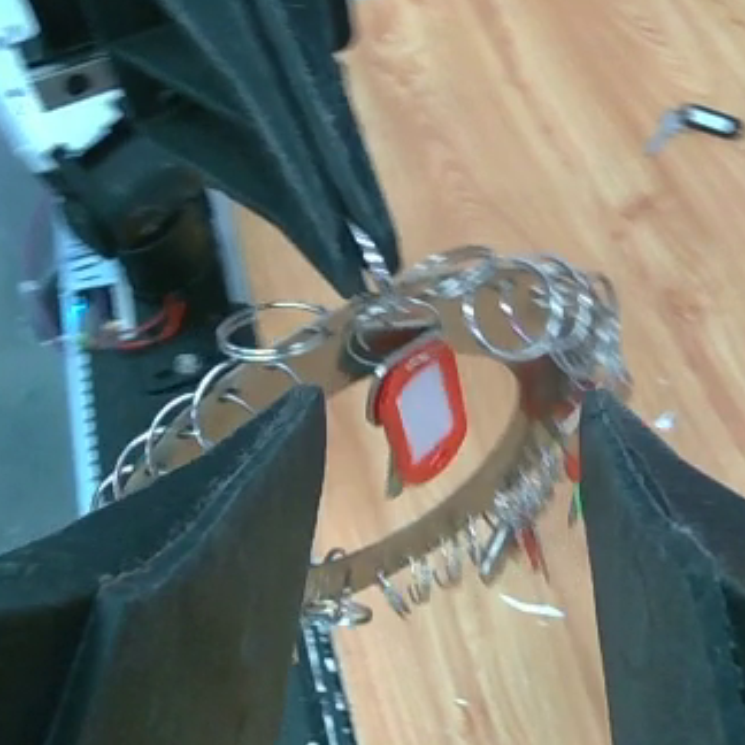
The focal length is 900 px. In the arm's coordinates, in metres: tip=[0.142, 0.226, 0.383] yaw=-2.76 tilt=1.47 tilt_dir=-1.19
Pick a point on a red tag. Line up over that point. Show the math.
Red tag: at (419, 392)
Where the gripper would land: (528, 742)
Error right in the picture ≈ -0.010 m
Error up in the picture ≈ 0.019 m
Picture right, in the arm's axes = (cos(yaw), sin(yaw)) = (cos(-2.76), sin(-2.76)) = (-0.928, -0.372)
Picture up, in the arm's axes = (-sin(yaw), cos(yaw)) = (0.372, -0.928)
Move = error right × picture right + error up × picture up = -0.010 × (-0.928, -0.372) + 0.019 × (0.372, -0.928) = (0.016, -0.014) m
New position = tip + move = (0.142, 0.226) + (0.016, -0.014) = (0.158, 0.212) m
Distance to move = √(0.016² + (-0.014)²) = 0.021 m
Lined up before moving (within 0.02 m)? 0.021 ≥ 0.02, so no
